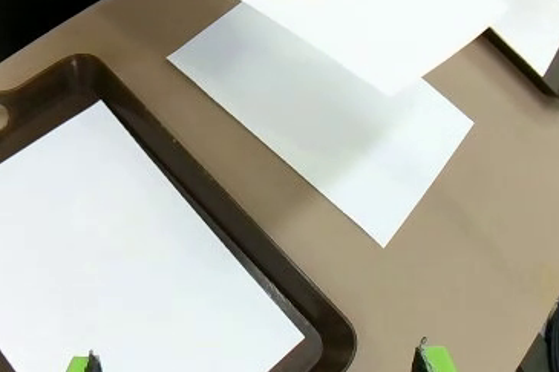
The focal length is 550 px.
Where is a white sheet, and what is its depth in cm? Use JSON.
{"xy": [369, 149], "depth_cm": 57.1}
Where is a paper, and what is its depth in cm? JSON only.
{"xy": [72, 248], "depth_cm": 46.4}
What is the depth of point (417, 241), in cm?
54.1
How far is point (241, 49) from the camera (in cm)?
58.7
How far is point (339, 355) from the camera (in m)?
0.46
